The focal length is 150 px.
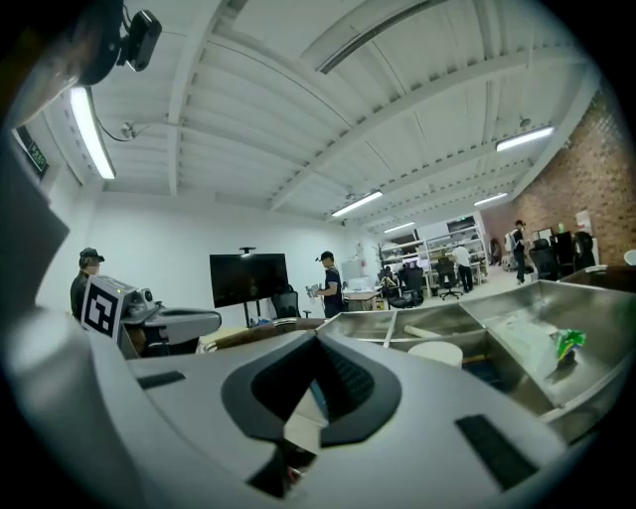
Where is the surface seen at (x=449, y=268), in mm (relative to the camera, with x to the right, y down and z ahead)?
(3314, 371, 3070)

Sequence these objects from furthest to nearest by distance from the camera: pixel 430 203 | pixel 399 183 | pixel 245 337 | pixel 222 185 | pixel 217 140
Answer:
pixel 430 203 → pixel 399 183 → pixel 222 185 → pixel 217 140 → pixel 245 337

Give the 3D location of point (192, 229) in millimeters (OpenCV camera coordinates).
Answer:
(-2052, -410, 2022)

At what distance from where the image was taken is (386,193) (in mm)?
2969

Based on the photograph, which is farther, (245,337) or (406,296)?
(406,296)

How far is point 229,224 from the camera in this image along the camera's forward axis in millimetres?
2448

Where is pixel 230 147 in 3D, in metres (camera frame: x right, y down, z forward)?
(-1.117, -1.356, 1.515)

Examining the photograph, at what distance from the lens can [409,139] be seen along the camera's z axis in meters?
1.711

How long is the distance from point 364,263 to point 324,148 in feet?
10.009

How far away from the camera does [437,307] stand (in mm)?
421

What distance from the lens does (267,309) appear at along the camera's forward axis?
2.770m

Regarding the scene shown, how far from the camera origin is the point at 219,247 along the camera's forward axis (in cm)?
229.3

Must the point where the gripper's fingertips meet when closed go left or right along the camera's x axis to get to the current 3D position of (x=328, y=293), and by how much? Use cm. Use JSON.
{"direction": "right", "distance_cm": 13.5}

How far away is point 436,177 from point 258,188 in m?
3.762

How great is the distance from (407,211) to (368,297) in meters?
3.183

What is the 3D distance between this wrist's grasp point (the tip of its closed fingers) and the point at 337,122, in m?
2.121

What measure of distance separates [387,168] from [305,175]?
153.5cm

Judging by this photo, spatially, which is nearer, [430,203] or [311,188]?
[311,188]

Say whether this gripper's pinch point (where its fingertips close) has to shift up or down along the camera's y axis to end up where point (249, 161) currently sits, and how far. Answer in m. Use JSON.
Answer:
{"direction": "up", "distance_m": 1.382}

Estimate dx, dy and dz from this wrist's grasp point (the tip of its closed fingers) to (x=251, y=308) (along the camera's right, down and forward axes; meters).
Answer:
(-1.172, 0.920, 2.369)

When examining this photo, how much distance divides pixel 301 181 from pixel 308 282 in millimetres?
2138

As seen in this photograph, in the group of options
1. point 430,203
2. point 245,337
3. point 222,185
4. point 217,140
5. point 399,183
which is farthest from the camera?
point 430,203

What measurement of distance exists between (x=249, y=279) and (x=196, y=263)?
941 millimetres

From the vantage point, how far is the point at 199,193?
6.969 feet

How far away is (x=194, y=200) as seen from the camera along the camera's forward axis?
2064 millimetres

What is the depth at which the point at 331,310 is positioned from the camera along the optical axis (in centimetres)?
184.9

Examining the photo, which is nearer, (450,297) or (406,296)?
(406,296)
